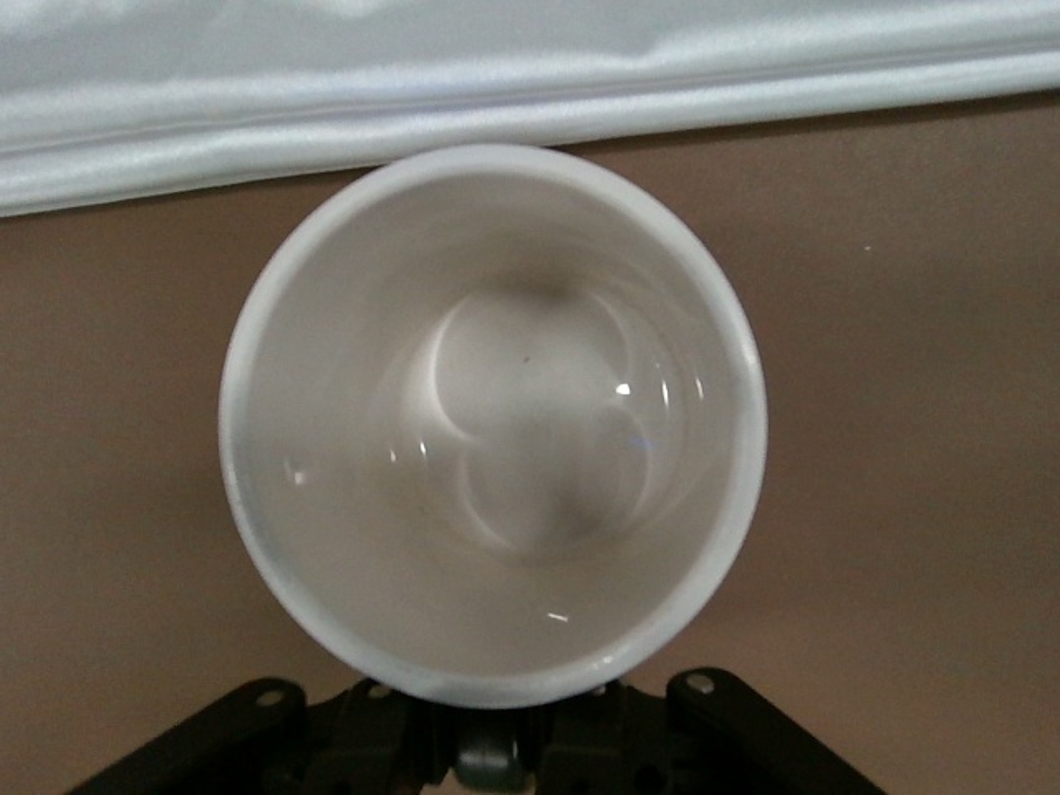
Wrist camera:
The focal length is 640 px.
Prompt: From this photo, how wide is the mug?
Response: ~9.7 cm

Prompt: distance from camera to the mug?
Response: ~19.5 cm

